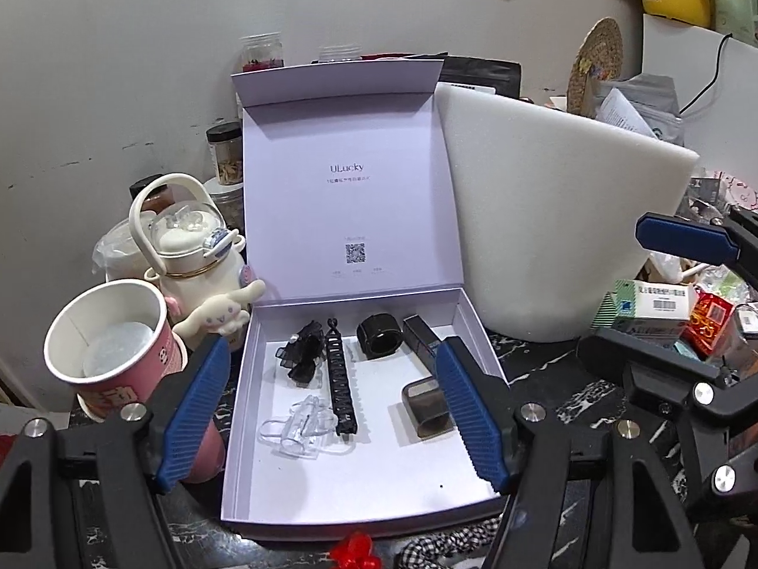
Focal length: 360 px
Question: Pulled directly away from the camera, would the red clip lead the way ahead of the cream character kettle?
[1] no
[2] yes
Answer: 1

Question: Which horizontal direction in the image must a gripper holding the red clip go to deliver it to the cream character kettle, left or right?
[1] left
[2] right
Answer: 1

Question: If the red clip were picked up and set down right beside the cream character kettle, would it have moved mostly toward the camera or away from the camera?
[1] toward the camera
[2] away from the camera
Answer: 2

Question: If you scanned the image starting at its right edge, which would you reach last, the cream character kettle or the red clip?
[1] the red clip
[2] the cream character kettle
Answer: 2

